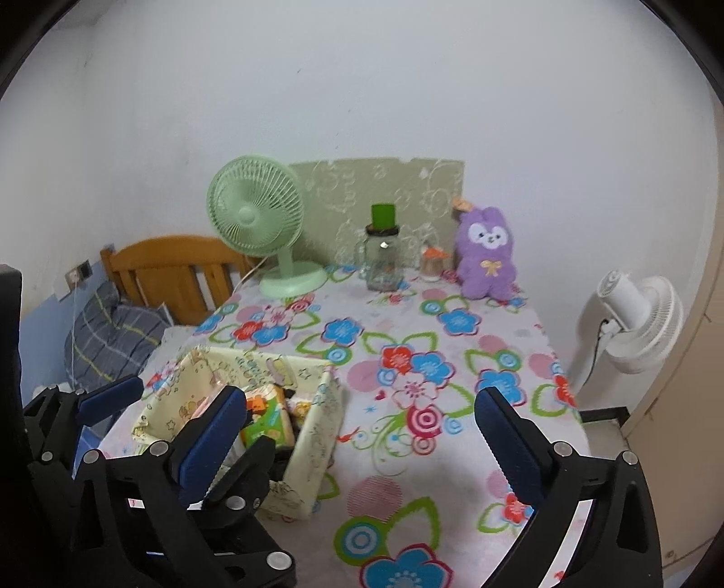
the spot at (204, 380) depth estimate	326mm
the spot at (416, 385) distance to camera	378mm
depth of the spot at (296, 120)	560mm
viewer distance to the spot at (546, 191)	527mm
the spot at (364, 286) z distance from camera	636mm
